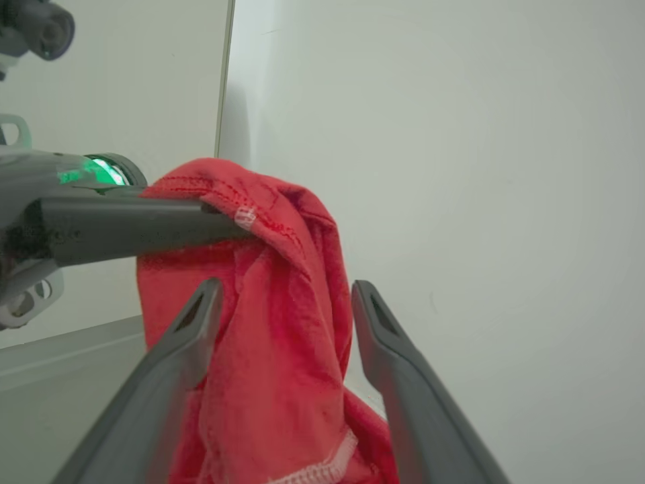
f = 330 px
please estimate depth for point (243, 372)
Use inches. Roughly is fine.

4 inches

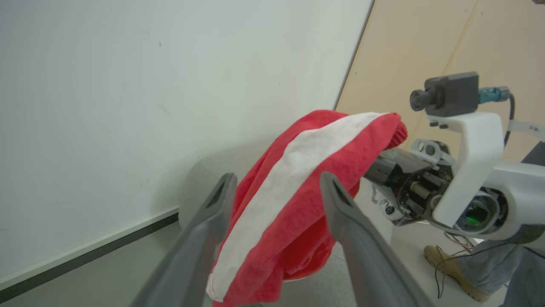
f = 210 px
please estimate depth for point (280, 25)
Use inches. Roughly is fine.

32 inches

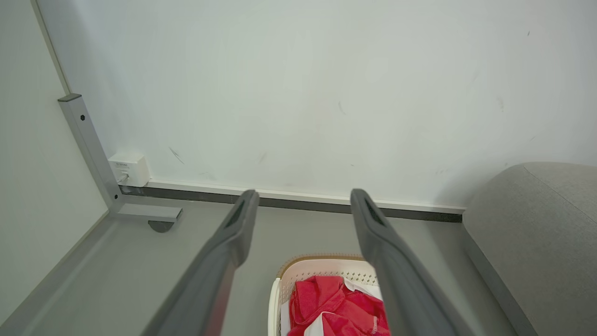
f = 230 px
please estimate depth for point (86, 141)
Use inches. Roughly is fine.

19 inches

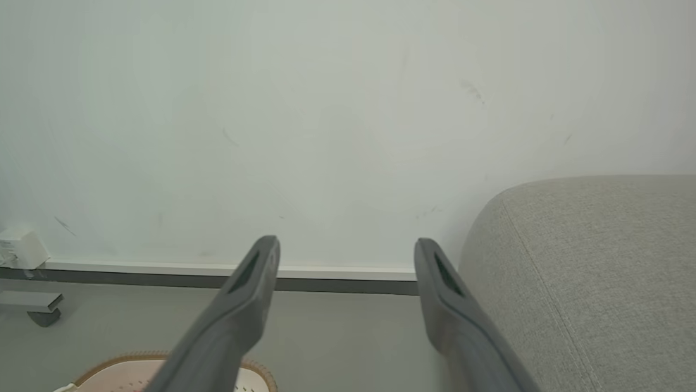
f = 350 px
please estimate depth for point (446, 113)
Use inches. Roughly is fine.

22 inches

